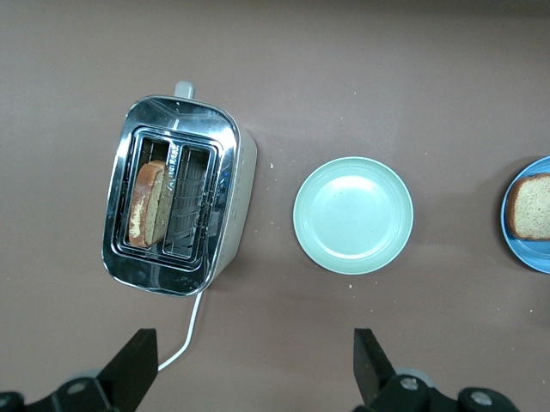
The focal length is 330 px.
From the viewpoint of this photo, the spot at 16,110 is 60.8 cm away.
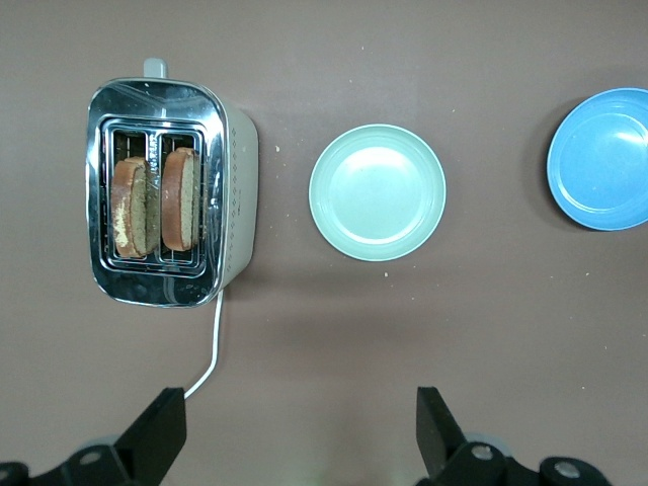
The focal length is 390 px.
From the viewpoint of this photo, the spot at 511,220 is 59.3 cm away.
